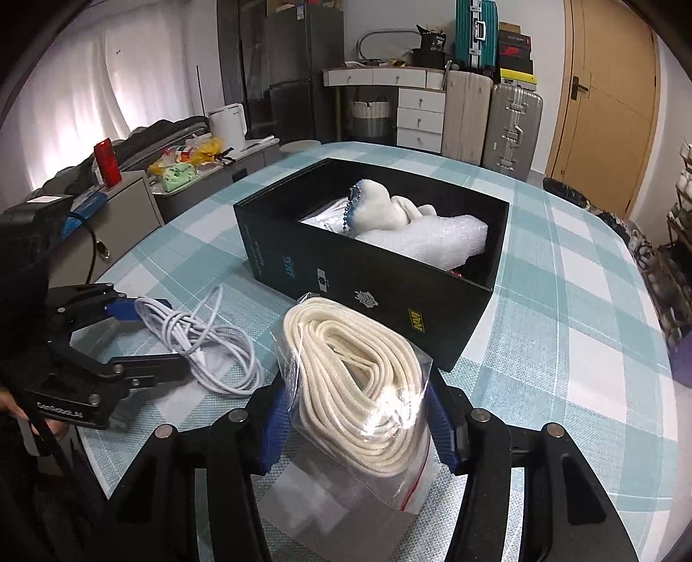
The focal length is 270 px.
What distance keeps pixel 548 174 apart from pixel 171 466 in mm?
2537

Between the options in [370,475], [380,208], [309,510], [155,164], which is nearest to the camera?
[370,475]

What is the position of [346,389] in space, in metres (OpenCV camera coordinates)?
(-0.005, 0.034, 0.095)

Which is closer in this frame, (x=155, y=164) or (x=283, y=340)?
(x=283, y=340)

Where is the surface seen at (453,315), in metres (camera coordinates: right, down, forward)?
(0.048, 0.008, 0.128)

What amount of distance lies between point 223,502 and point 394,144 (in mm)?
2263

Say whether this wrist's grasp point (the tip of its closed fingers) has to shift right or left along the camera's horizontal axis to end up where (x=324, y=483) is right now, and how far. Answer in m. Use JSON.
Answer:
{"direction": "left", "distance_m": 0.019}

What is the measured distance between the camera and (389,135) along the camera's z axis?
1820 mm

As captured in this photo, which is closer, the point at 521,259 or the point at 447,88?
the point at 521,259

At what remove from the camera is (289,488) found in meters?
0.112

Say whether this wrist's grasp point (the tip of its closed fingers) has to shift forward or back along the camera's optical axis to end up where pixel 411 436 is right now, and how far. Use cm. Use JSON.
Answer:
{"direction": "back", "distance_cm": 4.0}

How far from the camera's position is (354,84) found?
152.6 cm

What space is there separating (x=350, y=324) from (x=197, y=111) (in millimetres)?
3821

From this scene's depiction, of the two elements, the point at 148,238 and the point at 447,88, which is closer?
the point at 148,238

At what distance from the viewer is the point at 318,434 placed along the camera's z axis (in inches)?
3.39

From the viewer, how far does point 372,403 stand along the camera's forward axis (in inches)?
3.68

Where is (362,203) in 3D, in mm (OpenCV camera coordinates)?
(2, -61, 162)

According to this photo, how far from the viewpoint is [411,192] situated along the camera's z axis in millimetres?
216

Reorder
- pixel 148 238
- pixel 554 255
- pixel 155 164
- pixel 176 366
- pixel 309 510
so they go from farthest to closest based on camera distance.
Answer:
pixel 155 164, pixel 148 238, pixel 554 255, pixel 176 366, pixel 309 510

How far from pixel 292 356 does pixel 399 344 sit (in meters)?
0.047

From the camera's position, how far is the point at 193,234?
0.282 m

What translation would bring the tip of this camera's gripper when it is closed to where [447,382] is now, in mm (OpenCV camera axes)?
(55, 16, 27)

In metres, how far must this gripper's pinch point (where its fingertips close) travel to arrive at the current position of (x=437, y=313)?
0.049

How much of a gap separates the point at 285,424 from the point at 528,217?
393 millimetres

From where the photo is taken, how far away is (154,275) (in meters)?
0.231

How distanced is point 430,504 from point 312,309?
0.120 meters

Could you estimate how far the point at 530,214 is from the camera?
1.069 feet
